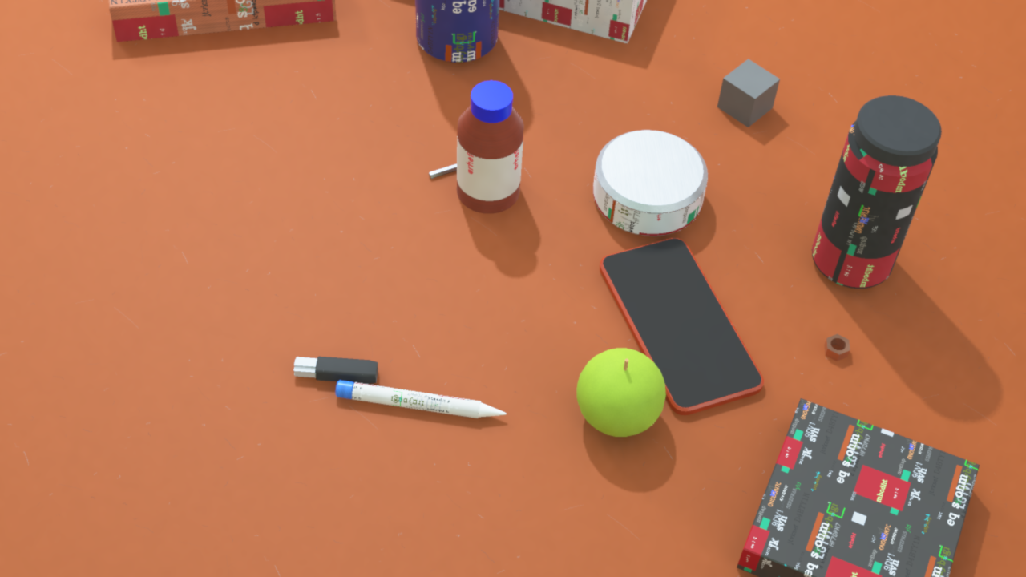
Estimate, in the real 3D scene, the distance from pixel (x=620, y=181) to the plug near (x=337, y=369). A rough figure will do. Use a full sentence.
The distance of pixel (x=620, y=181) from the plug near (x=337, y=369) is about 258 mm.
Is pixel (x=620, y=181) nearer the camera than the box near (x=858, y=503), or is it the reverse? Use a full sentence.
Comparing how far pixel (x=620, y=181) and the box near (x=858, y=503) are from the camera, the nearer is the box near (x=858, y=503).
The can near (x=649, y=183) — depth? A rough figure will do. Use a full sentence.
The can near (x=649, y=183) has a depth from the camera of 1077 mm.
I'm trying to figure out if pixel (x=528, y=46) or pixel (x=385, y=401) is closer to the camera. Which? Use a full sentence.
Depth-wise, of pixel (x=528, y=46) and pixel (x=385, y=401), the nearer is pixel (x=385, y=401).
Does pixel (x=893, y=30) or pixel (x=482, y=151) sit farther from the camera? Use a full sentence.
Between pixel (x=893, y=30) and pixel (x=482, y=151), the more distant from the lens is pixel (x=893, y=30).
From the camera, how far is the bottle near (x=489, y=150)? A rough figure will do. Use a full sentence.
The bottle near (x=489, y=150) has a depth from the camera of 1043 mm.
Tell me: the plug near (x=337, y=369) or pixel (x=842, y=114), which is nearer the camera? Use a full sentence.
Comparing the plug near (x=337, y=369) and pixel (x=842, y=114), the smaller distance from the camera belongs to the plug near (x=337, y=369).
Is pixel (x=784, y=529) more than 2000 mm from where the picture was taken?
no
